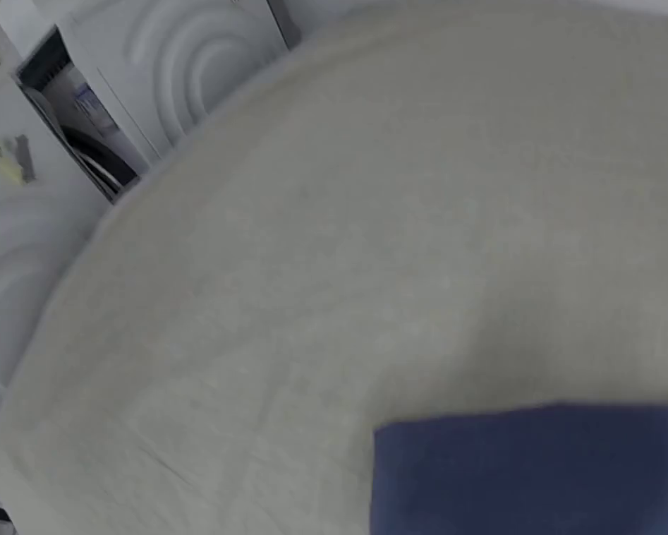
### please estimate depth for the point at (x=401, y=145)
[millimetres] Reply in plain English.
Roughly 408 millimeters from the viewpoint.

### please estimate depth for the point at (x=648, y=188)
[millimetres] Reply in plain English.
Roughly 263 millimeters from the viewpoint.

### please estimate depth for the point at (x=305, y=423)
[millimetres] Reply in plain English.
Roughly 243 millimeters from the viewpoint.

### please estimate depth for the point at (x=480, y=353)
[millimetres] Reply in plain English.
Roughly 234 millimeters from the viewpoint.

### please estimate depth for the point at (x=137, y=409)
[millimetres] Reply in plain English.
Roughly 306 millimeters from the viewpoint.

